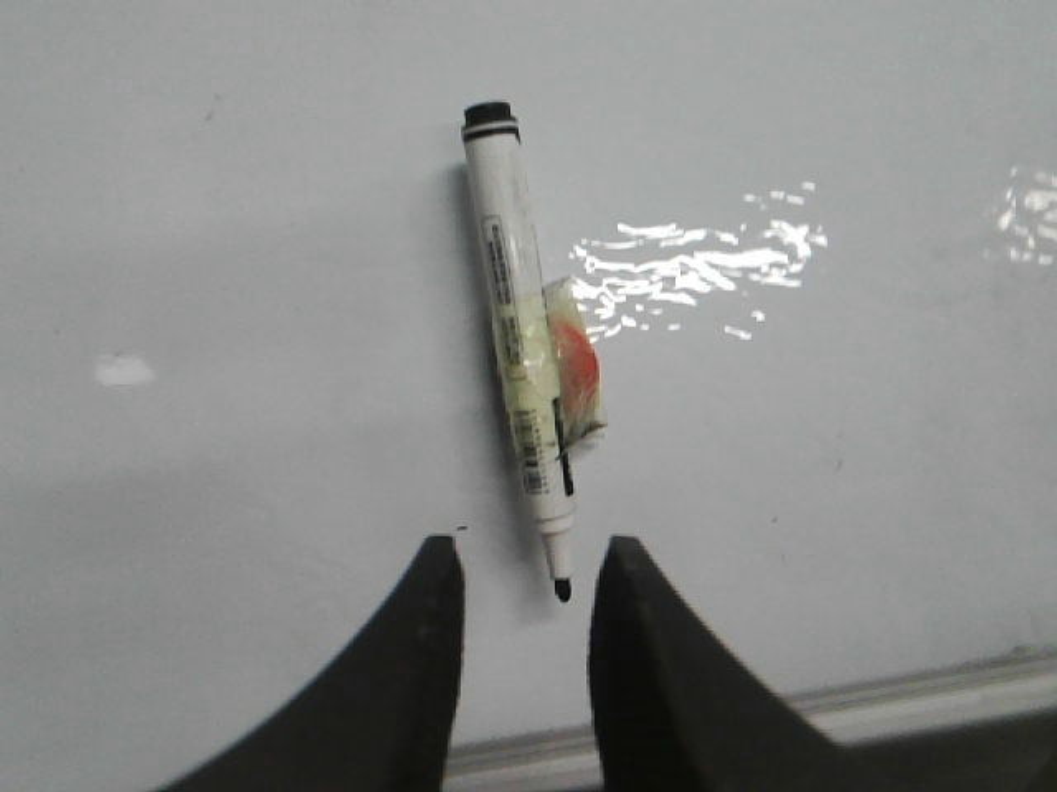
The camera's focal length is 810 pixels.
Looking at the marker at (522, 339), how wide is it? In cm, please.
1.6 cm
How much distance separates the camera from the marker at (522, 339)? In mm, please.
214 mm
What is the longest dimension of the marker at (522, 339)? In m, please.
0.137 m
